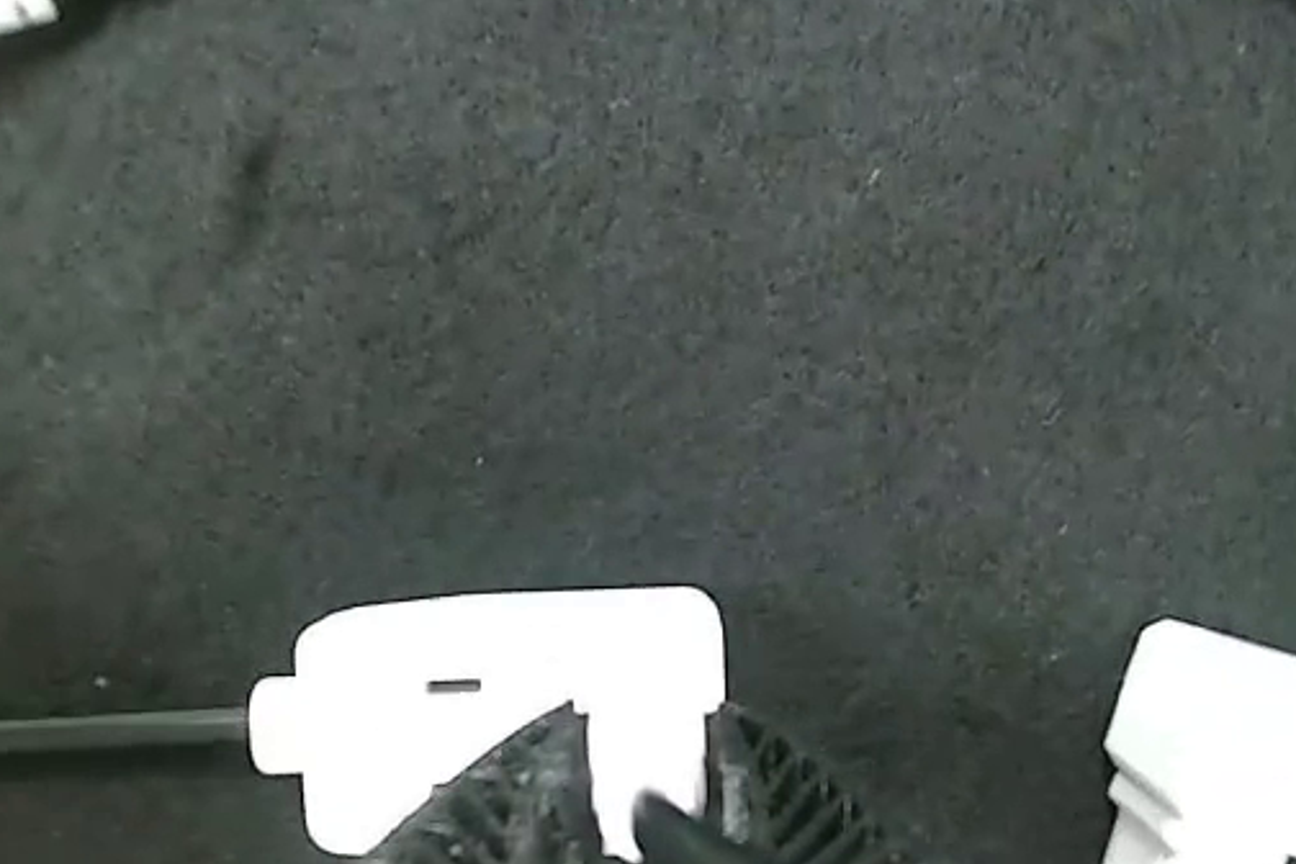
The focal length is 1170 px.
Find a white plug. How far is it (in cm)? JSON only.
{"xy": [402, 695], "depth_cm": 13.2}
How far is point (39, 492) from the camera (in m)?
0.144
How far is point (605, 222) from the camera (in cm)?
14.9
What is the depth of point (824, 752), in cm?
15.3
